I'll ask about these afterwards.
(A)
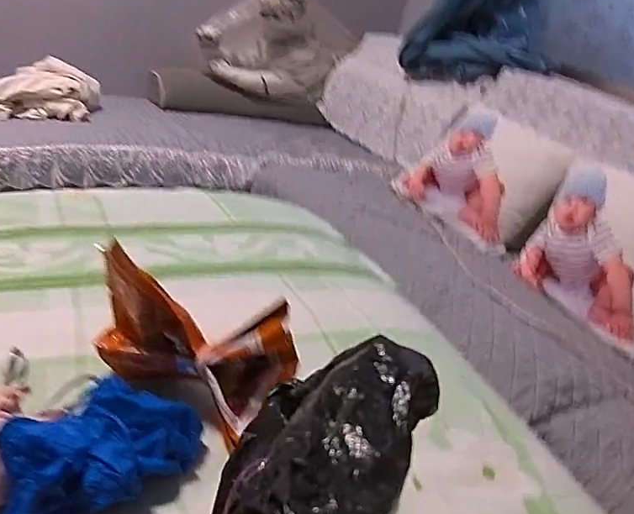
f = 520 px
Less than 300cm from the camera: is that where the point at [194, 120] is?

Yes

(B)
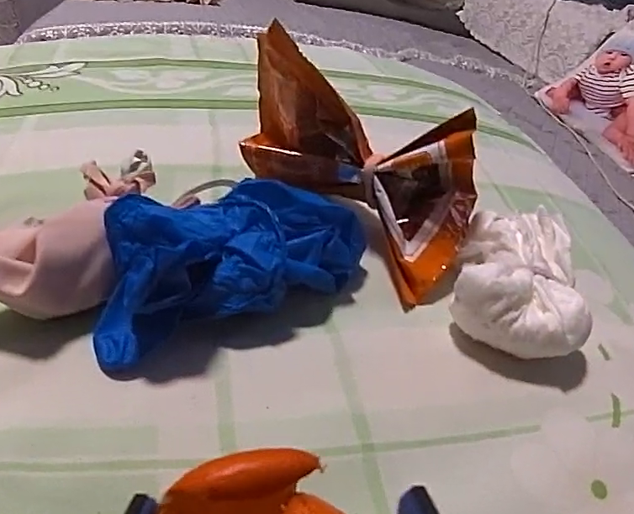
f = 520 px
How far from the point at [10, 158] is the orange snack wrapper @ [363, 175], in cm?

19.7

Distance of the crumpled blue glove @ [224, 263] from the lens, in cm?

18.4

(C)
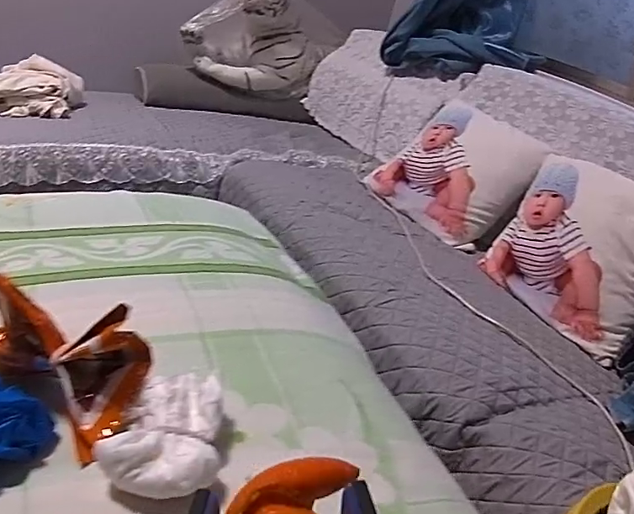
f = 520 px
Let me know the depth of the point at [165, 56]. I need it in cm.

208.3

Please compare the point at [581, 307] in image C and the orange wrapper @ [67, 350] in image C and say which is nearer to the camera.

orange wrapper @ [67, 350] in image C

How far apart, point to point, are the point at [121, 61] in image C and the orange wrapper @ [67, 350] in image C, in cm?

206.5

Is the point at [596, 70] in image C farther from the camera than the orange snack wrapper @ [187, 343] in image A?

Yes

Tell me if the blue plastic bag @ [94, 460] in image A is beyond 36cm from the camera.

No

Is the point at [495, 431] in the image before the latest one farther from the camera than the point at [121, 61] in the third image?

No

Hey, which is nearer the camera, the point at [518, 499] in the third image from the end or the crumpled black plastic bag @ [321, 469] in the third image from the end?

crumpled black plastic bag @ [321, 469] in the third image from the end

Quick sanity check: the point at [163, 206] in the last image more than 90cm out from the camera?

No

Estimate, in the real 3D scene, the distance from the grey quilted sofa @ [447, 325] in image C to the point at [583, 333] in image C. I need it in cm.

34.5

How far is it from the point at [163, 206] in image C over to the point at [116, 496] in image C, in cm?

39.7

